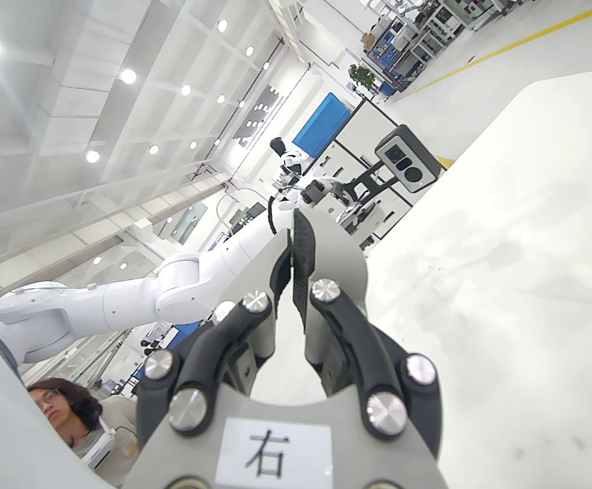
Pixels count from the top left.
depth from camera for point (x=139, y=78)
Close to 10.8 feet.
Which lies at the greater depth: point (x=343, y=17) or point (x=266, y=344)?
Point (x=343, y=17) is farther.
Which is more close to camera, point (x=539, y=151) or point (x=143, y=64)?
Point (x=539, y=151).
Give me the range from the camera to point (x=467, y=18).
Its depth is about 11.9 feet.
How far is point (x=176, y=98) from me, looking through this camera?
About 13.5 feet.
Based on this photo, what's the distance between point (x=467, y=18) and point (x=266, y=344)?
I'd say 17.9 feet.
